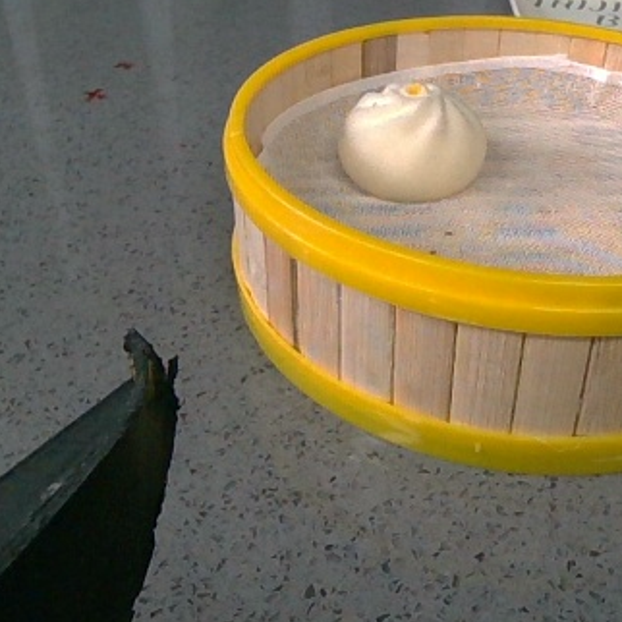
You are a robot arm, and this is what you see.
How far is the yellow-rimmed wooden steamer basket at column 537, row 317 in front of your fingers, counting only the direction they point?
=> 0.079 metres
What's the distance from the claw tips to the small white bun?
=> 0.194 metres
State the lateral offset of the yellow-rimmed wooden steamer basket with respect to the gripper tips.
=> 0.021 metres to the right
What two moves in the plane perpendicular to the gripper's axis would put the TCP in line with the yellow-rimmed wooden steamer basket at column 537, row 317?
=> 0.021 metres to the right and 0.046 metres down
